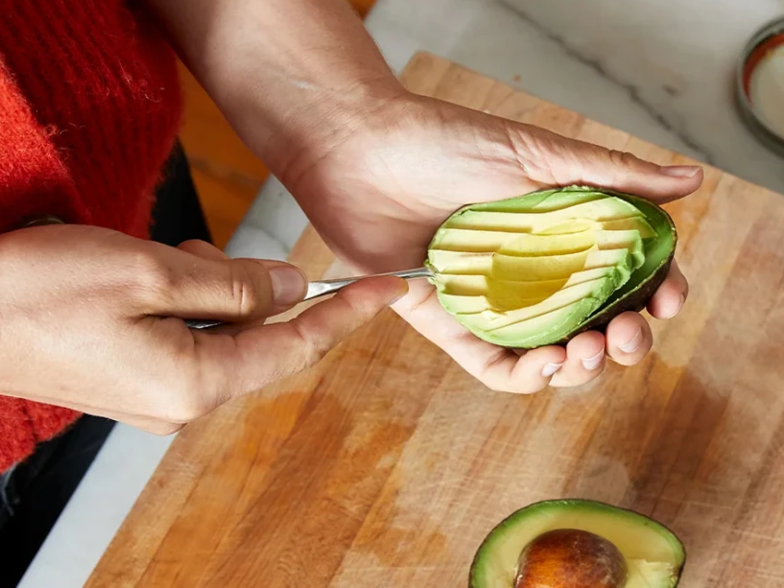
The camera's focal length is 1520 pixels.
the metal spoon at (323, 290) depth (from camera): 57 centimeters
